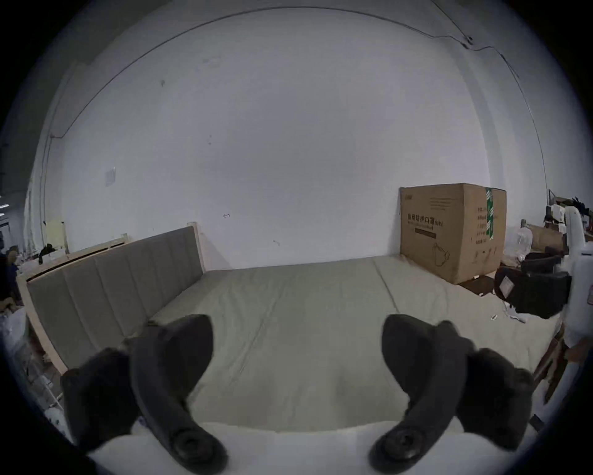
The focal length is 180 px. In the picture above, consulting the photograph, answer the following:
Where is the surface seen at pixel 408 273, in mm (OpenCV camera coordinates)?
(625, 198, 848)

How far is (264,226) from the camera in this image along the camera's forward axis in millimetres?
1175

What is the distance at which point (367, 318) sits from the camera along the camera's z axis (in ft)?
1.83

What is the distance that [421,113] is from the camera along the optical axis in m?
0.98

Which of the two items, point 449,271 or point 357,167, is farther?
point 357,167

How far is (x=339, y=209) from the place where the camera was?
3.798 ft

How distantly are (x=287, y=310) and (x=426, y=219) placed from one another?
93.1cm

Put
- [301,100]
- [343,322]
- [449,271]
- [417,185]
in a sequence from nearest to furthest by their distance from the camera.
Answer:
1. [343,322]
2. [449,271]
3. [301,100]
4. [417,185]

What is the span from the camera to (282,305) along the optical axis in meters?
0.71

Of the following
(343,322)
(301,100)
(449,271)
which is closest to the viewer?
(343,322)

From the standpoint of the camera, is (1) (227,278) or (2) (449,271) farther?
(1) (227,278)

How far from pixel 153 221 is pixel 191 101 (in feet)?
3.43

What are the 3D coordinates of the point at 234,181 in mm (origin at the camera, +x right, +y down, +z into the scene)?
(-426, -389, 1114)

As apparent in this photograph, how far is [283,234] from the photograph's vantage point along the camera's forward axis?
118.7 centimetres

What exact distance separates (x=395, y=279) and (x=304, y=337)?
0.59 meters

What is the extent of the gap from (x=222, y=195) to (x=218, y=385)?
1.10m

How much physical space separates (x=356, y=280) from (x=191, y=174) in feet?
4.29

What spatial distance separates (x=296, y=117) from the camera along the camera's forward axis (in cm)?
102.6

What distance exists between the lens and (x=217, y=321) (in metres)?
0.60

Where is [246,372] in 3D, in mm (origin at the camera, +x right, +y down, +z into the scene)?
(-132, 358, 368)

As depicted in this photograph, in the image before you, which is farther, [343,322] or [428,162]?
[428,162]

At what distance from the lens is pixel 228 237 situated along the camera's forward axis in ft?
3.90

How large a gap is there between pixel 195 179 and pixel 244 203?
0.43 meters
